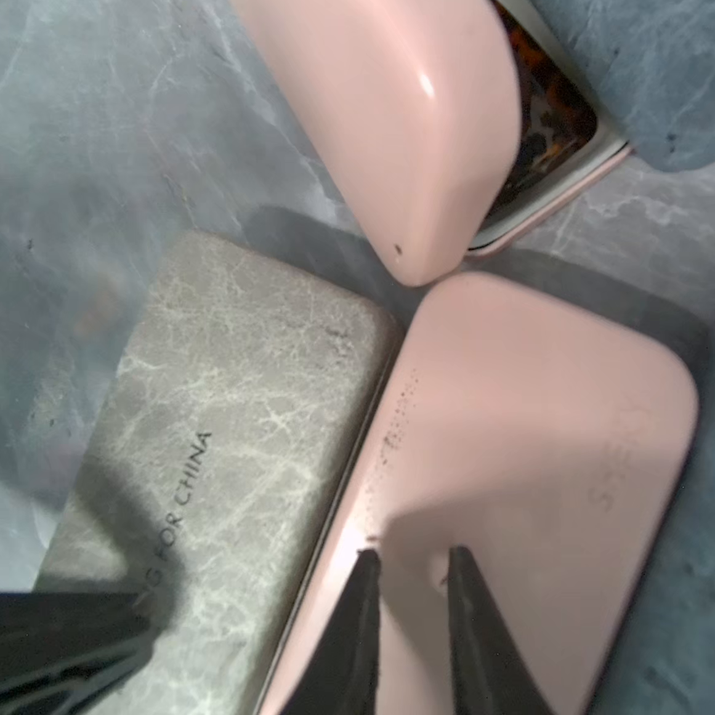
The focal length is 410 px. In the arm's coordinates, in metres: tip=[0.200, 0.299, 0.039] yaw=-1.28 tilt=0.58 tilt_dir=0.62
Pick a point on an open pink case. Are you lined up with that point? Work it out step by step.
Open pink case: pixel (387, 105)
Going straight down, the gripper lands at: (398, 573)
Gap right in the image: about 0.004 m
Gap up in the image: about 0.083 m
Image right, in the arm's axes = (cos(yaw), sin(yaw)) = (cos(-1.28), sin(-1.28)) = (0.287, -0.958)
Image up, in the arm's axes = (-sin(yaw), cos(yaw)) = (0.958, 0.287)
Move = gap right * image right + gap up * image up = 0.004 * (0.287, -0.958) + 0.083 * (0.958, 0.287) = (0.081, 0.020) m
Goal = tip + move = (0.200, 0.299) + (0.081, 0.020) = (0.281, 0.319) m
Length of the move = sqrt(0.081^2 + 0.020^2) = 0.083 m
Lined up (within 0.02 m)? 0.083 >= 0.02, so no
